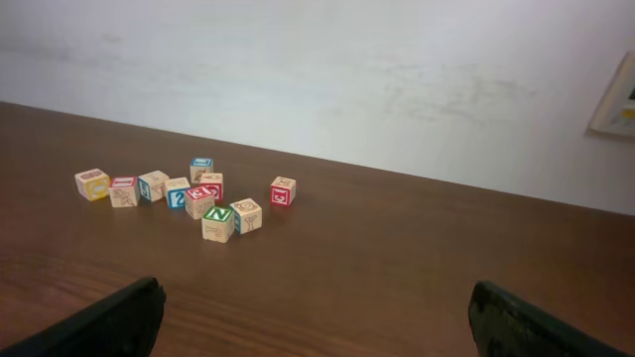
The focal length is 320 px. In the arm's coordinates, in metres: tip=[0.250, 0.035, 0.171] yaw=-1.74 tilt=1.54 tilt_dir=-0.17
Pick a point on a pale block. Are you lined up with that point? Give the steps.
Pale block: at (151, 179)
Where the gripper would land if lowered vertically: below the picture
Gap right in the picture ~ -0.214 m
Gap up in the picture ~ 0.323 m
Picture right, in the arm's axes = (cos(yaw), sin(yaw)) = (cos(-1.74), sin(-1.74)) = (-0.168, -0.986)
Picture up, in the arm's axes = (-sin(yaw), cos(yaw)) = (0.986, -0.168)
Move = gap right * picture right + gap up * picture up = -0.214 * (-0.168, -0.986) + 0.323 * (0.986, -0.168) = (0.354, 0.157) m
New position = tip + move = (0.250, 0.035) + (0.354, 0.157) = (0.604, 0.192) m
Distance to move = sqrt(0.354**2 + 0.157**2) = 0.387 m
Lined up (within 0.02 m)? 0.387 >= 0.02, so no
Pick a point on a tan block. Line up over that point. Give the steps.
Tan block: at (248, 211)
Where the gripper would land if lowered vertically: below the picture
Gap right in the picture ~ -0.070 m
Gap up in the picture ~ 0.271 m
Picture right, in the arm's axes = (cos(yaw), sin(yaw)) = (cos(-1.74), sin(-1.74)) = (-0.168, -0.986)
Picture up, in the arm's axes = (-sin(yaw), cos(yaw)) = (0.986, -0.168)
Move = gap right * picture right + gap up * picture up = -0.070 * (-0.168, -0.986) + 0.271 * (0.986, -0.168) = (0.279, 0.023) m
New position = tip + move = (0.250, 0.035) + (0.279, 0.023) = (0.529, 0.058) m
Distance to move = sqrt(0.279**2 + 0.023**2) = 0.280 m
Lined up to begin with (within 0.02 m)? 0.280 >= 0.02, so no
